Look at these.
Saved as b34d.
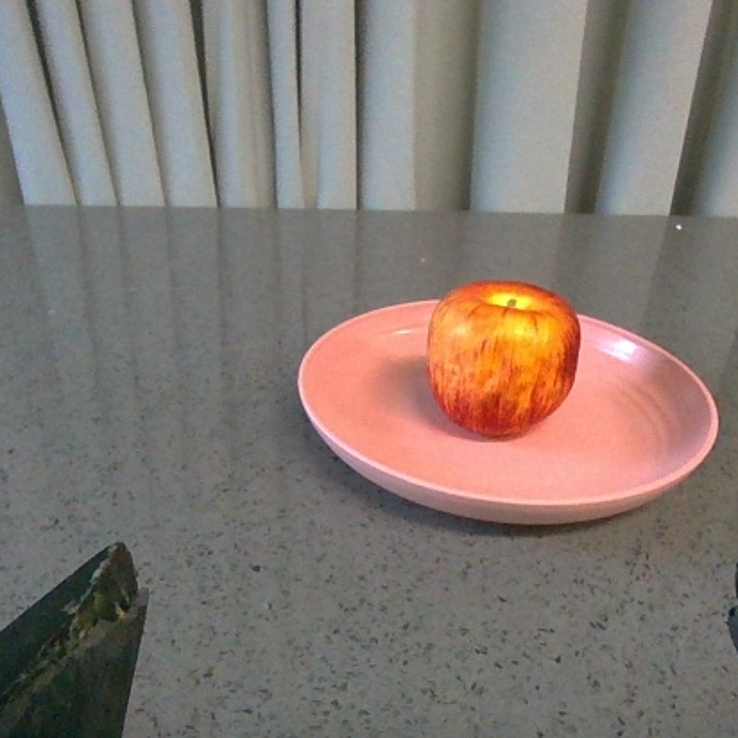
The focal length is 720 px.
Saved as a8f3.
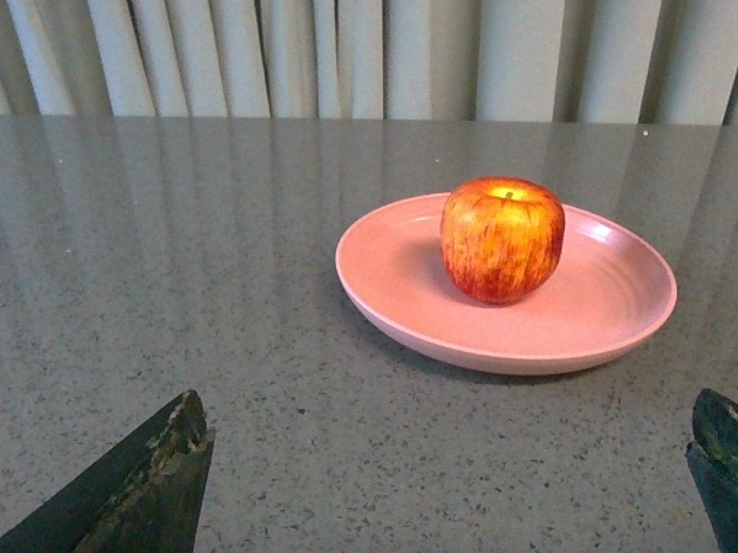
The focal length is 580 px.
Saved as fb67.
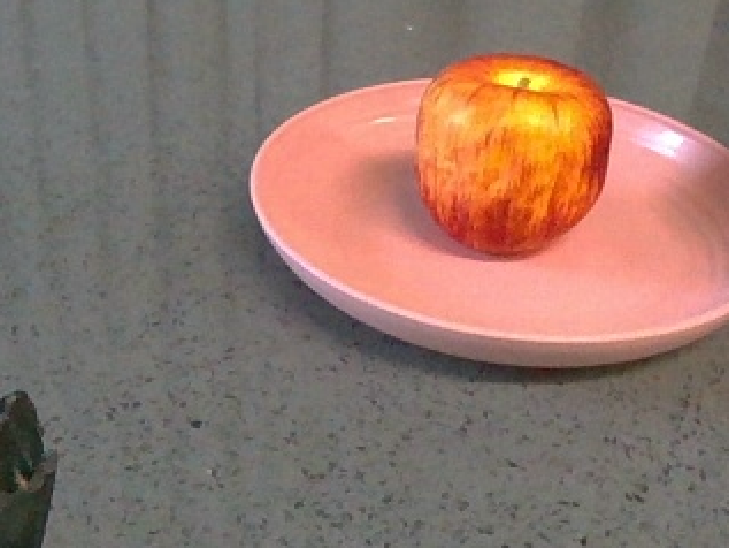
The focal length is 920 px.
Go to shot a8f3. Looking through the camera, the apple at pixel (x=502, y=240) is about 30.2 cm away.
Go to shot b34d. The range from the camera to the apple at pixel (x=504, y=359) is 30.1 cm.
